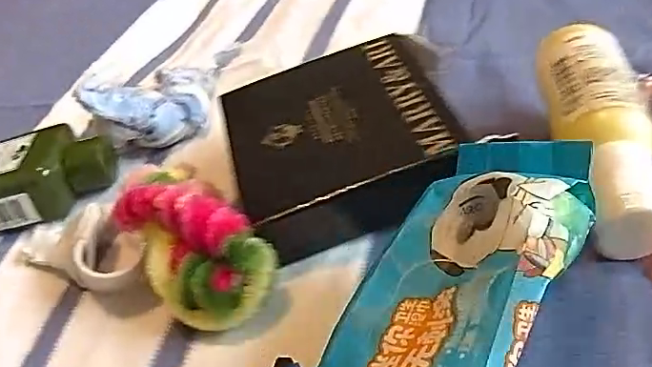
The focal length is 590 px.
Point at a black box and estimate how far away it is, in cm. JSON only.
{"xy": [339, 140], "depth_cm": 17.3}
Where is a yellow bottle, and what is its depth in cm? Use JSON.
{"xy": [601, 126], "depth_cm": 15.4}
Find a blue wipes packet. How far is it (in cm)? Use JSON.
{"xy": [458, 331], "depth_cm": 10.0}
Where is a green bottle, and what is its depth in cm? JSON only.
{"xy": [25, 183], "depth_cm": 19.3}
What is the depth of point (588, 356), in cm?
13.1
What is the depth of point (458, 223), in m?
0.121
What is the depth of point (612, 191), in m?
0.145
